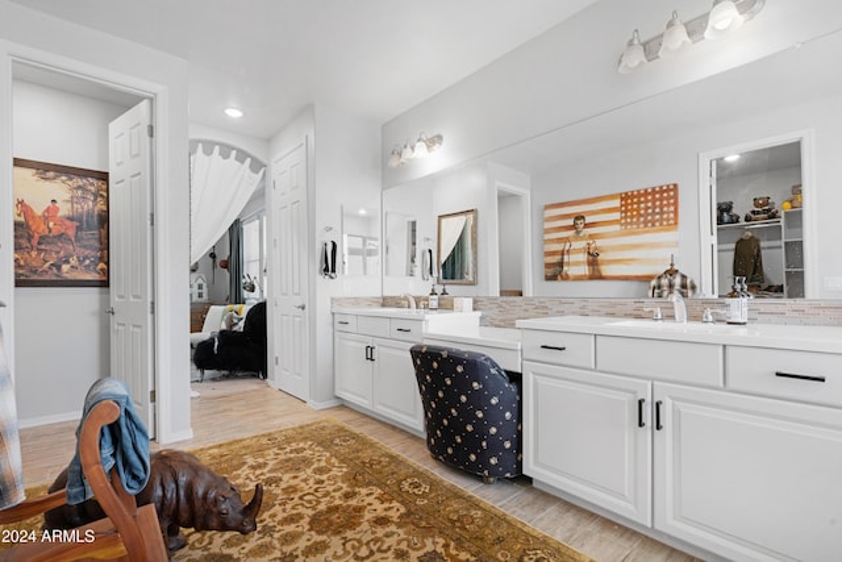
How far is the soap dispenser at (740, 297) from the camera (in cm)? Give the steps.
Edge pixels: (742, 276), (735, 324)
Real size ≈ 21.5 cm
Size in the image = √((742 - 735)² + (324 - 276)²) = 49 px
Focal length ≈ 410 px
Depth = focal length × real size / size in the image = 410 × 21.5 / 49 = 179.9 cm
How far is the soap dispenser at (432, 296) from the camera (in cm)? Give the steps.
Edge pixels: (433, 282), (433, 310)
Real size ≈ 22.8 cm
Size in the image = 310 - 282 = 28 px
Depth = focal length × real size / size in the image = 410 × 22.8 / 28 = 333.9 cm
